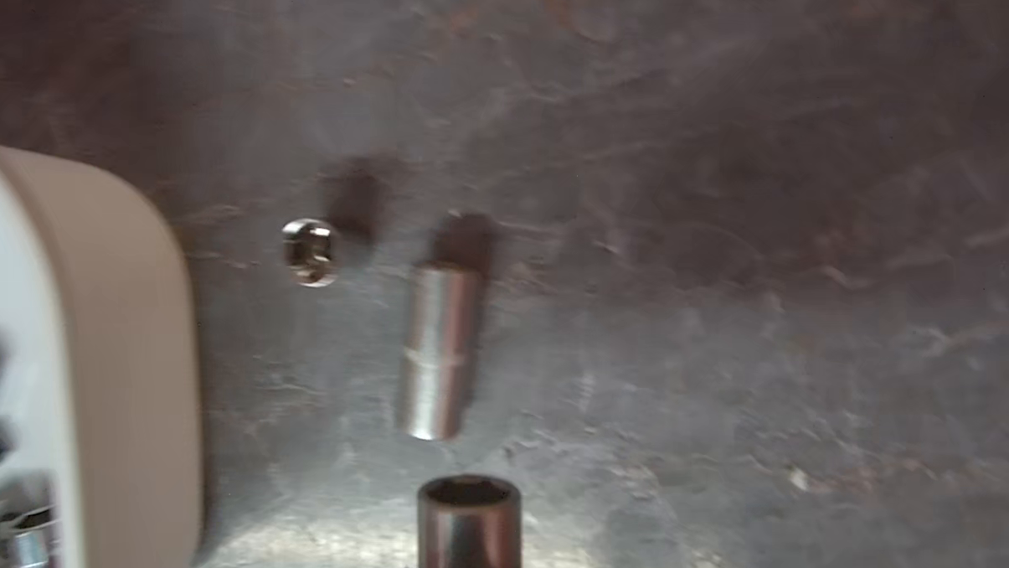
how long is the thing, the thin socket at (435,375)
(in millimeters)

It measures roughly 47 millimeters.

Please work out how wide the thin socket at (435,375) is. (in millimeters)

18 millimeters, roughly.

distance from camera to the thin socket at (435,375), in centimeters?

15.8 centimeters from the camera.

